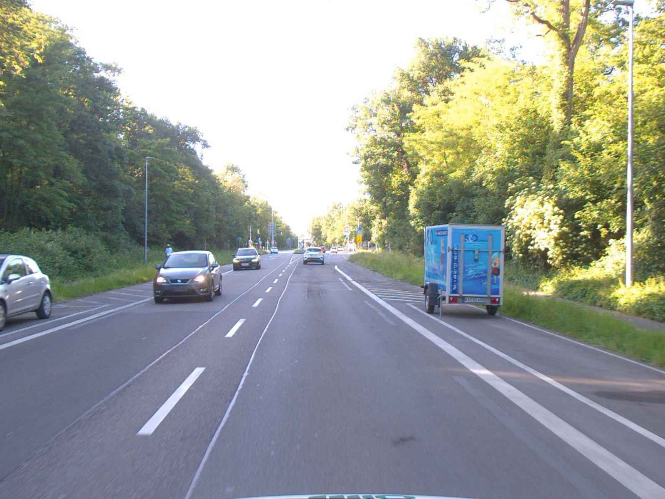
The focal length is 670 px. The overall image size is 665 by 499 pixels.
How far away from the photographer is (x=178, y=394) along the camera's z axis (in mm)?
7012

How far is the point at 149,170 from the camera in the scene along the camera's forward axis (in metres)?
66.8

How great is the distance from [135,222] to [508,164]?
125 ft

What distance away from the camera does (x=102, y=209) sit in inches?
1911

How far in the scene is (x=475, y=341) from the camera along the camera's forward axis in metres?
11.3

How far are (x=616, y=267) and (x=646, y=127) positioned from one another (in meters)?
5.03

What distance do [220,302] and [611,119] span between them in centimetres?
1525

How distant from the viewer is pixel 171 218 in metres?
68.4

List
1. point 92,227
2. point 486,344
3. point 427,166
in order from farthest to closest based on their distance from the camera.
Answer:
point 427,166 > point 92,227 > point 486,344

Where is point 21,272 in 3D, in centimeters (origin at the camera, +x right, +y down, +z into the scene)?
(-663, 47, 1428)

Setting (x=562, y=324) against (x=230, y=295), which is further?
(x=230, y=295)

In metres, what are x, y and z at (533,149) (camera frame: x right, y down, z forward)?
(9.77, -4.60, 32.64)

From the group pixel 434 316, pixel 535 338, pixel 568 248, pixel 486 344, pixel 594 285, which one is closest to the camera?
pixel 486 344

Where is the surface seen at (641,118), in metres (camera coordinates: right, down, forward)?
(9.74, -3.92, 21.22)

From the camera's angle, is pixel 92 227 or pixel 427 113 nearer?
pixel 92 227

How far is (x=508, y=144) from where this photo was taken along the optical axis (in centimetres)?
3604

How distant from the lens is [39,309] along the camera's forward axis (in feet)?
50.4

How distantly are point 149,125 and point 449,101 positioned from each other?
41.0m

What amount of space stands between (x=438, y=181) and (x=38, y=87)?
83.5ft

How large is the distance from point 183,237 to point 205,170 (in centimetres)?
789

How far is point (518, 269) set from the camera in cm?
2931

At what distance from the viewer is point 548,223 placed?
26593mm

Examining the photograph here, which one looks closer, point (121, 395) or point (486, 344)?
point (121, 395)
